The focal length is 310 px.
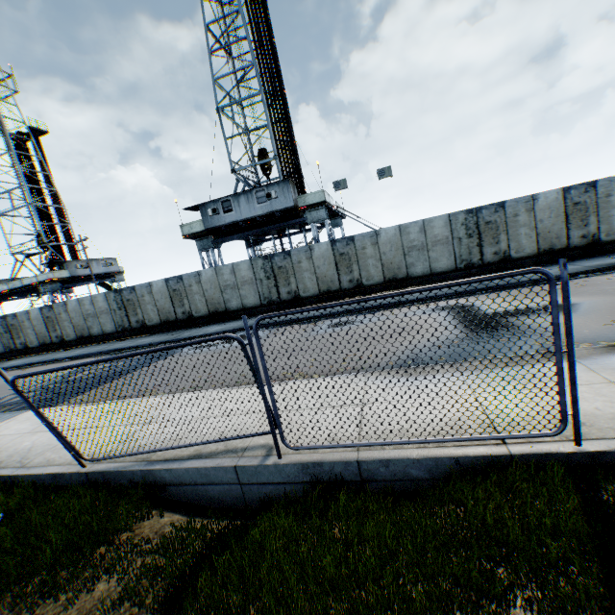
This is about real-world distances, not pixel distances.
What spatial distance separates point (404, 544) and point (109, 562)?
3.36 m

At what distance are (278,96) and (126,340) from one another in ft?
70.5

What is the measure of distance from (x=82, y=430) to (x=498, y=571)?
841cm

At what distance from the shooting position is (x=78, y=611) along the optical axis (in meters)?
3.14

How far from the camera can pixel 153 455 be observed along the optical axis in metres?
5.47

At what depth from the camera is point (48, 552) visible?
367cm

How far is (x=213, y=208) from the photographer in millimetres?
21422

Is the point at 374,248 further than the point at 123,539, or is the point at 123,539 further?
the point at 374,248

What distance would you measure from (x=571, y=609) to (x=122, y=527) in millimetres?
4746

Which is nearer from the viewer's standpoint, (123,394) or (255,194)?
(123,394)

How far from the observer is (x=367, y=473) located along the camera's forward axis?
13.7 ft

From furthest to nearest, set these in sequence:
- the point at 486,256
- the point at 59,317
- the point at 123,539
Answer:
the point at 59,317, the point at 486,256, the point at 123,539

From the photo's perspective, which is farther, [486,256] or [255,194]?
[255,194]

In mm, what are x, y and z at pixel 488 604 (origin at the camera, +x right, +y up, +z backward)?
(1377, -2261, -2338)

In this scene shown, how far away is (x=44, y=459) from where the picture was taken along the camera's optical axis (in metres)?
6.18

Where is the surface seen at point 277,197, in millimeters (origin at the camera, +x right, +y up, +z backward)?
(-2023, 7352, -20547)

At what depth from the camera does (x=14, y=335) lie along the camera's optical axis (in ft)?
78.0

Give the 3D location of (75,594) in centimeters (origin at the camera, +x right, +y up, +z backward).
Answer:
(-252, -311, -334)

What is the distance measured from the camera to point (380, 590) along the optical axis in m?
2.62

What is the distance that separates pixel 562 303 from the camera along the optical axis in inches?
132

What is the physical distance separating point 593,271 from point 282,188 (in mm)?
16688

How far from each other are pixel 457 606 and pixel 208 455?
12.7ft

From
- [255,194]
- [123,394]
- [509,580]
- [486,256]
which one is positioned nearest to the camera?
[509,580]
